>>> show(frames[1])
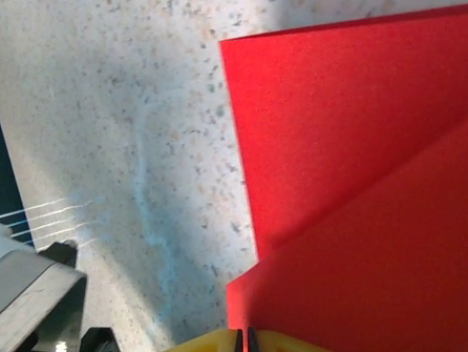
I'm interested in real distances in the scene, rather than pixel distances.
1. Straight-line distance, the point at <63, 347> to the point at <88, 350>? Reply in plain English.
Roughly 5.0 centimeters.
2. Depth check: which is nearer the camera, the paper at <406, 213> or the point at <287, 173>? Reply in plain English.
It looks like the paper at <406, 213> is nearer.
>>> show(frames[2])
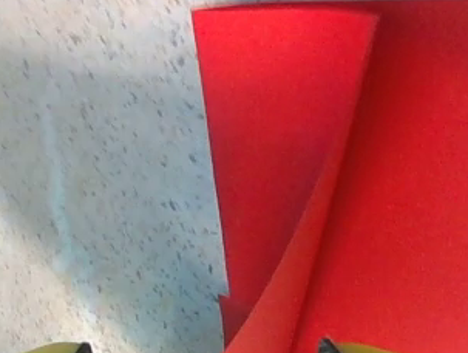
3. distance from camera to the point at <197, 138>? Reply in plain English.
Roughly 21.5 centimeters from the viewpoint.
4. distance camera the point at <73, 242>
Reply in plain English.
It's about 32.2 centimeters away.
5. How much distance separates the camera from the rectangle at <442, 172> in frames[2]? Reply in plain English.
I'd estimate 14.5 centimeters.
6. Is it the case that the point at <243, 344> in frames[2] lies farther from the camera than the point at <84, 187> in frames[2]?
no
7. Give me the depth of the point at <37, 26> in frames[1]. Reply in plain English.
I'd say 25.8 centimeters.
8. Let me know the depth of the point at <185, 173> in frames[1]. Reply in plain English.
The camera is 14.4 centimeters from the point at <185, 173> in frames[1].
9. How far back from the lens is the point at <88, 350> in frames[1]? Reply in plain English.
It's about 17.2 centimeters away.
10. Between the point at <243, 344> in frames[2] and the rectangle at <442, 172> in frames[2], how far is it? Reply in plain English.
I'd say 9.6 centimeters.
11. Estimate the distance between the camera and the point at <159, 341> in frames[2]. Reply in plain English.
Roughly 27.4 centimeters.
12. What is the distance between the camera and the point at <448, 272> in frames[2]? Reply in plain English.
I'd estimate 15.1 centimeters.
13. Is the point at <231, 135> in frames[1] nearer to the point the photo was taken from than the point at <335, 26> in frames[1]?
no
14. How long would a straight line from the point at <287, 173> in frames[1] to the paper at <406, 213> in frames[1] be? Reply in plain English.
It comes to 2.9 centimeters.
